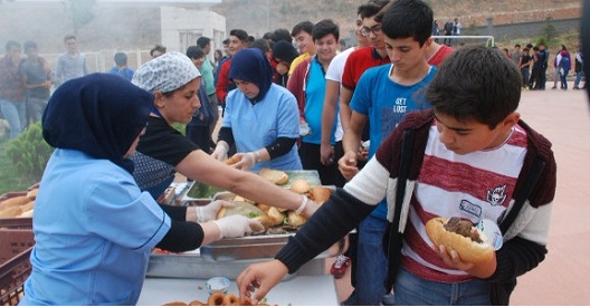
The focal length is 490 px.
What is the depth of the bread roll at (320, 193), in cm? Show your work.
Opposite edges: (310, 192), (331, 192)
Physical size ~ 9.7 cm
Size in the image = 331 - 310 = 21 px
Distance from the camera = focal length * physical size / size in the image = 490 * 9.7 / 21 = 226.3 cm
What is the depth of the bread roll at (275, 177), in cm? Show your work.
Opposite edges: (258, 173), (288, 179)
Physical size ~ 16.3 cm
Size in the image = sqrt((288 - 258)**2 + (179 - 173)**2) = 31 px
Distance from the camera = focal length * physical size / size in the image = 490 * 16.3 / 31 = 257.6 cm
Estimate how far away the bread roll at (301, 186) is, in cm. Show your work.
Opposite edges: (290, 187), (311, 187)
Physical size ~ 10.3 cm
Size in the image = 311 - 290 = 21 px
Distance from the camera = focal length * physical size / size in the image = 490 * 10.3 / 21 = 240.3 cm
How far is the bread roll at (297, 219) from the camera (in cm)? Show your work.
Opposite edges: (287, 213), (304, 222)
Physical size ~ 8.4 cm
Size in the image = sqrt((304 - 287)**2 + (222 - 213)**2) = 19 px
Distance from the camera = focal length * physical size / size in the image = 490 * 8.4 / 19 = 216.6 cm
